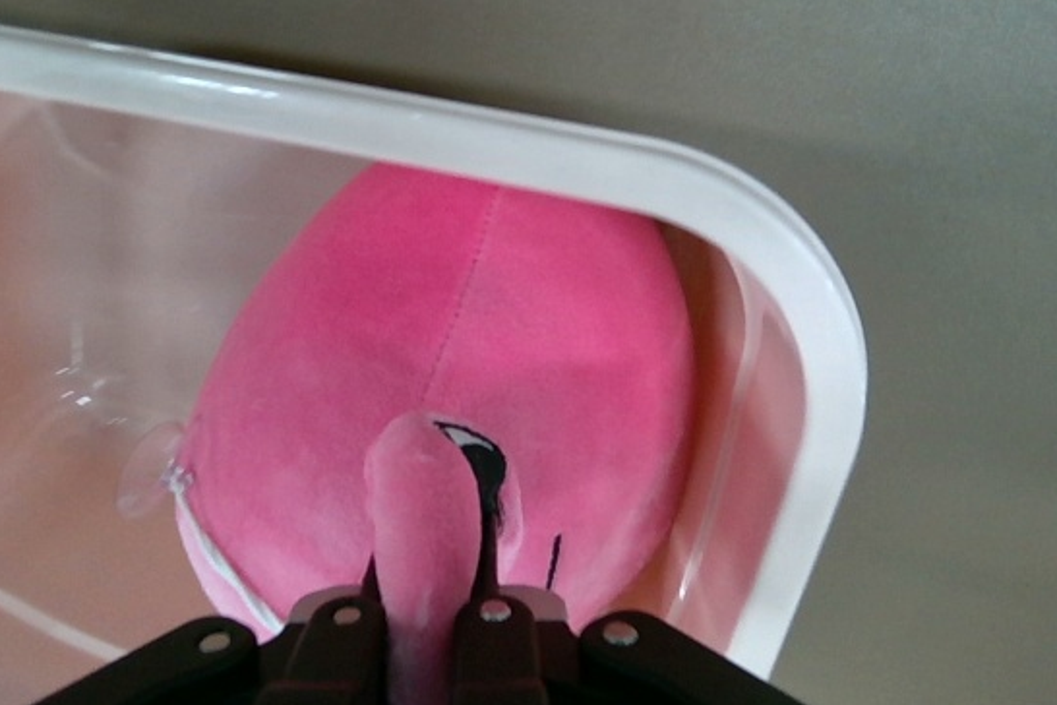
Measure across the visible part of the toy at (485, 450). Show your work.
Real size ~ 13.3 cm
Opposite edges: (258, 287), (643, 565)
Size in the image = sqrt((643 - 258)**2 + (565 - 287)**2) = 475 px
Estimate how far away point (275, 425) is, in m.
0.177
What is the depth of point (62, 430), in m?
0.351
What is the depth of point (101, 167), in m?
0.306
